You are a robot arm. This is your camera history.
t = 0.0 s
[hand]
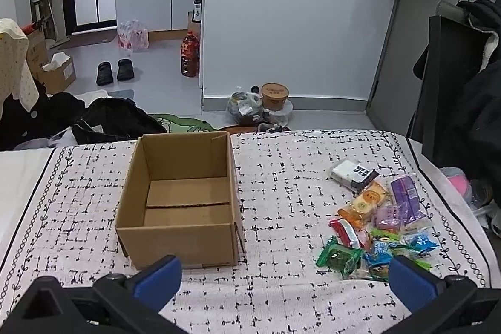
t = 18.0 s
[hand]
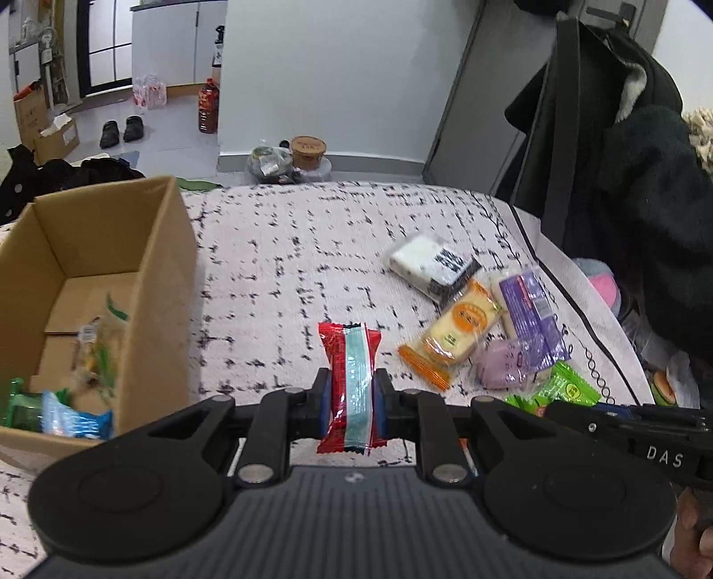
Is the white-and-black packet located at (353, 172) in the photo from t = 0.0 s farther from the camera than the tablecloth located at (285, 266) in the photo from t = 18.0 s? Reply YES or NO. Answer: YES.
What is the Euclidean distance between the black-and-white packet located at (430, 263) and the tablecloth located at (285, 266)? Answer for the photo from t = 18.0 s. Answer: Roughly 13.0 cm.
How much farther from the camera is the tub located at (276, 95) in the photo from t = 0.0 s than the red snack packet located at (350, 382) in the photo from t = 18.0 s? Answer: 132.8 cm.
